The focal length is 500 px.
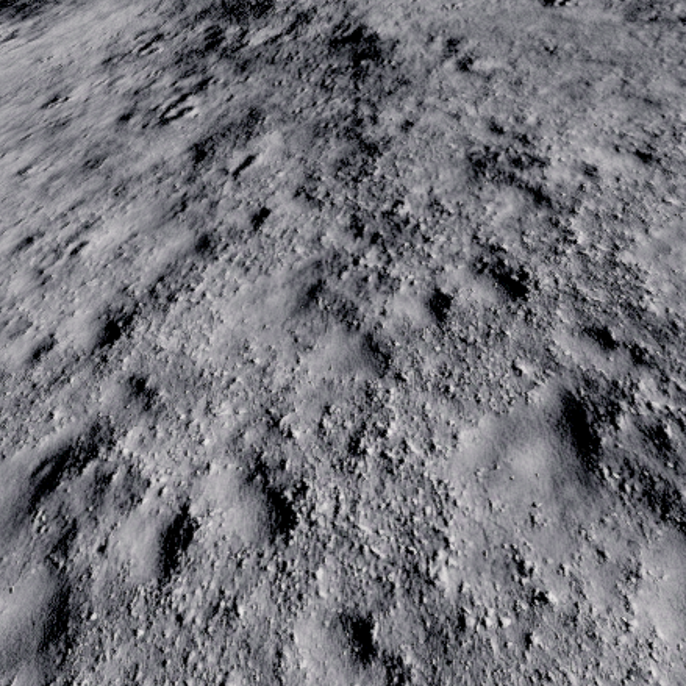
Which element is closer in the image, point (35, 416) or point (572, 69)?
point (35, 416)

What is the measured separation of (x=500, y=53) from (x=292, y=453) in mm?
12336

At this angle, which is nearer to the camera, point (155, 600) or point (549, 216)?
point (155, 600)

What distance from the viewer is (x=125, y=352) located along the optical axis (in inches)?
282

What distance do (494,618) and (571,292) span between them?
159 inches

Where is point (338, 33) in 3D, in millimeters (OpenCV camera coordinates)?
(-154, -10488, 16039)

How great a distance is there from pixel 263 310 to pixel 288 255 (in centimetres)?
129

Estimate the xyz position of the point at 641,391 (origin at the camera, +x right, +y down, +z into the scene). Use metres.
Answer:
(3.17, 0.49, 5.29)

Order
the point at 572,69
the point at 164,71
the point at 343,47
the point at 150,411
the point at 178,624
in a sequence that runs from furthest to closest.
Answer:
the point at 164,71 > the point at 343,47 > the point at 572,69 > the point at 150,411 > the point at 178,624

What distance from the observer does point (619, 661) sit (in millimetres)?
3855

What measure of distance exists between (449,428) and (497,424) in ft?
1.67

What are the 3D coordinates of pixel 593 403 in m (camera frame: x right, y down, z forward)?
(2.65, 0.62, 5.30)

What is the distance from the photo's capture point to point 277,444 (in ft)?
18.6

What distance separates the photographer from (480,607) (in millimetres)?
4256

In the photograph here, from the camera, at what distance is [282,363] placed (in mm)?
6494

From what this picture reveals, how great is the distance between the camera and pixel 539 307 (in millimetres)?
6356

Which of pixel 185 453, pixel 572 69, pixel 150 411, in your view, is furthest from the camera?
pixel 572 69

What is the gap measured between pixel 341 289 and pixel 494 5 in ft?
44.3

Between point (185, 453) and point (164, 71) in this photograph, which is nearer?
point (185, 453)

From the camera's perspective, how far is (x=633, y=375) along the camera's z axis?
543 centimetres

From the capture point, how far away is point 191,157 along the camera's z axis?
11.5 m

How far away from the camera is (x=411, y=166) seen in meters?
9.42

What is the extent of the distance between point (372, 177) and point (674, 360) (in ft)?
19.8
